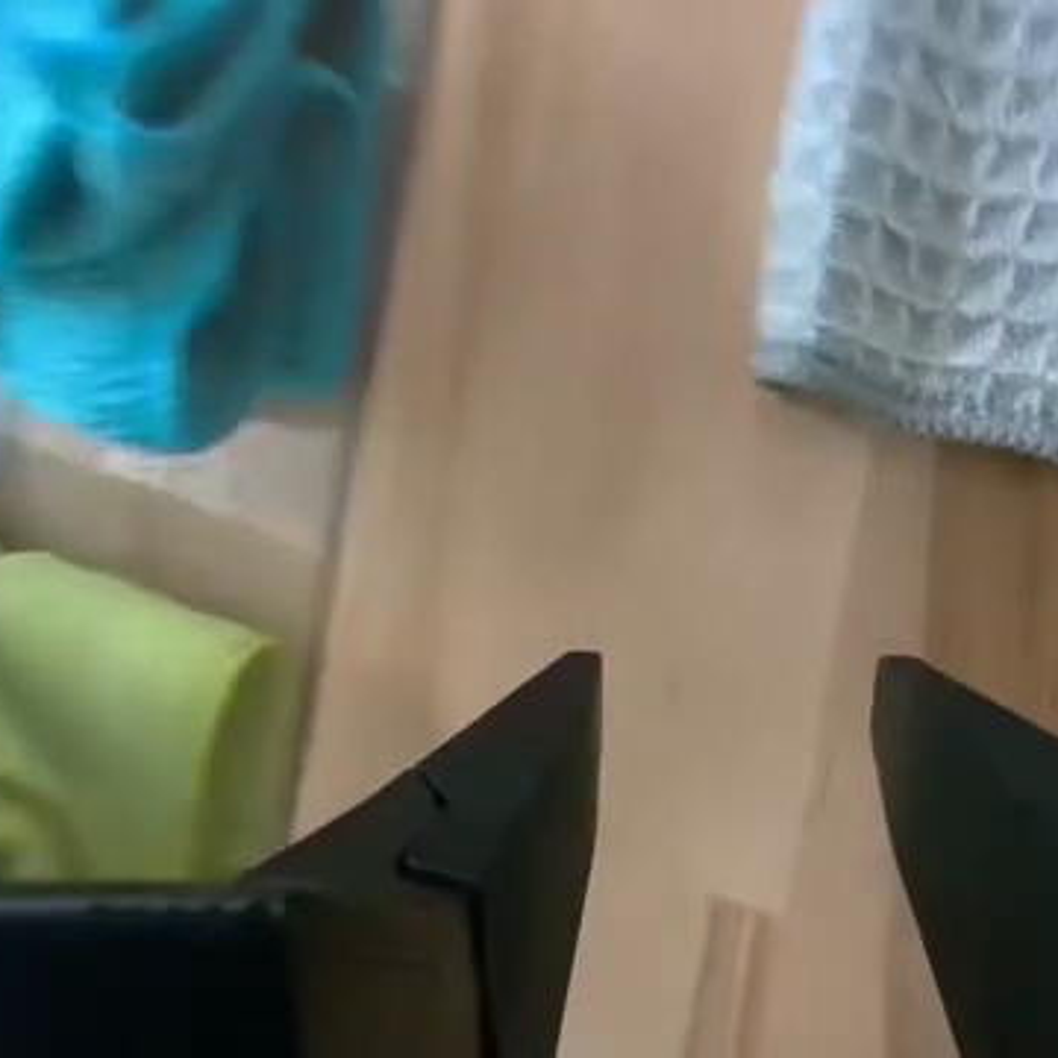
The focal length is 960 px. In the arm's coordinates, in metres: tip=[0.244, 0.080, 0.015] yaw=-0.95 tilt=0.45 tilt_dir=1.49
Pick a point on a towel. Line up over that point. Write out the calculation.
Towel: at (110, 157)
Going straight down, the gripper lands at: (815, 654)
Offset right in the picture ~ -0.083 m
Offset up in the picture ~ 0.068 m
Picture right, in the arm's axes = (cos(yaw), sin(yaw)) = (cos(-0.95), sin(-0.95)) = (0.582, -0.813)
Picture up, in the arm's axes = (-sin(yaw), cos(yaw)) = (0.813, 0.582)
Move = offset right * picture right + offset up * picture up = -0.083 * (0.582, -0.813) + 0.068 * (0.813, 0.582) = (0.007, 0.107) m
Target = tip + move = (0.244, 0.080) + (0.007, 0.107) = (0.251, 0.187) m
Distance to move = sqrt(0.007**2 + 0.107**2) = 0.107 m
Lined up before moving (within 0.02 m)? 0.107 >= 0.02, so no
